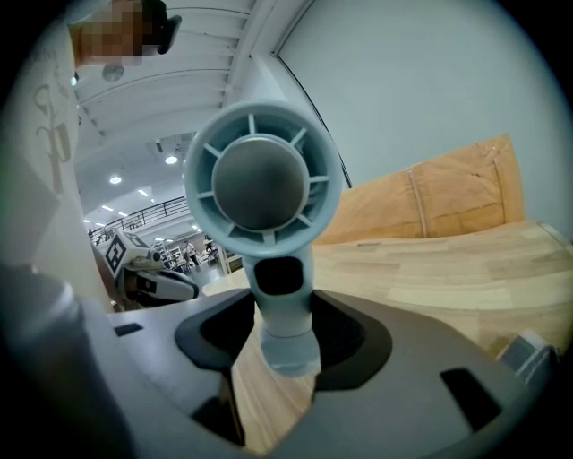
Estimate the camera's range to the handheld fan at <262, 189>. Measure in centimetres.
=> 5.8 cm.
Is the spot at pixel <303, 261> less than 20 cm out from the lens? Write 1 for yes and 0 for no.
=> 1
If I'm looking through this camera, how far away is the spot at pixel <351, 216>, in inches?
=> 25.3 in.
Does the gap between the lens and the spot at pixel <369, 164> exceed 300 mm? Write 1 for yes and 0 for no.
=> 1
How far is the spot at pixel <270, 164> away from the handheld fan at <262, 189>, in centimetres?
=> 1.1 cm.
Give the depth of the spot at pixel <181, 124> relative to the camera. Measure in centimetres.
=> 133.8 cm.
